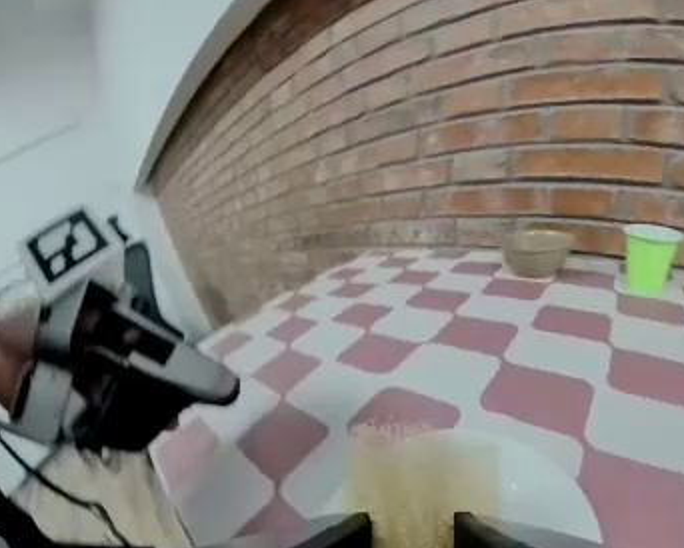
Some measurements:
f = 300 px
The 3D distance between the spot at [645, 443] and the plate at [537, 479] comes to 9 centimetres.
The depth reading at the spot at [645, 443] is 12 centimetres.
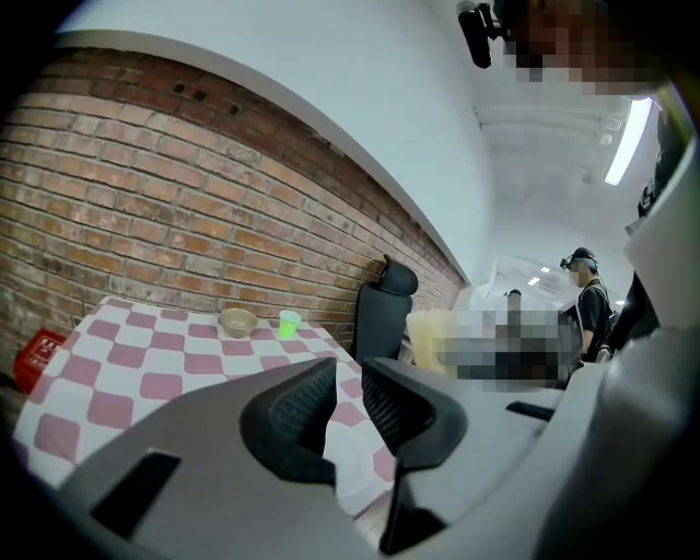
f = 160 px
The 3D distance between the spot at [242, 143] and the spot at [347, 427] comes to 81 centimetres.
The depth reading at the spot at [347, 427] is 29 centimetres.
